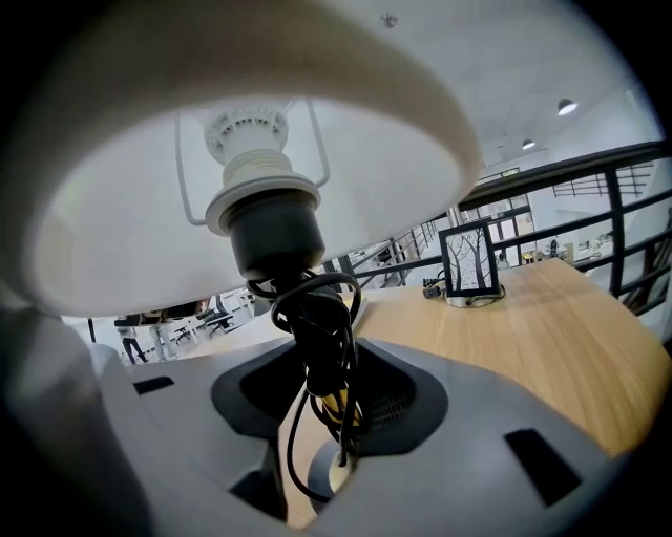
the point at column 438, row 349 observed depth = 23 cm
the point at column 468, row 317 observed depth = 26 cm
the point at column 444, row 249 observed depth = 31 cm
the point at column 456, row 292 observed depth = 29 cm
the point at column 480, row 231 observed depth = 25 cm
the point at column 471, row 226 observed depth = 27 cm
